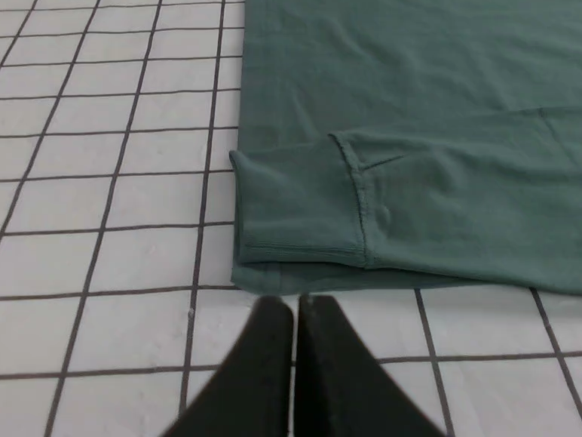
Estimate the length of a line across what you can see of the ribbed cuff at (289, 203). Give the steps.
Real span ≈ 5.9 cm
Opposite edges: (237, 206), (359, 201)
Apparent span = √((359 - 237)² + (206 - 201)²) = 122 px
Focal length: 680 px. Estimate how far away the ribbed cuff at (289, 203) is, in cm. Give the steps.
Depth = focal length × real span / apparent span = 680 × 5.9 / 122 = 32.9 cm
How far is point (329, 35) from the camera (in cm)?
45.9
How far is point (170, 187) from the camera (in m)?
0.344
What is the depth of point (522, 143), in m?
0.363
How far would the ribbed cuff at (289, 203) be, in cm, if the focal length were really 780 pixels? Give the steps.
Depth = focal length × real span / apparent span = 780 × 5.9 / 122 = 37.7 cm
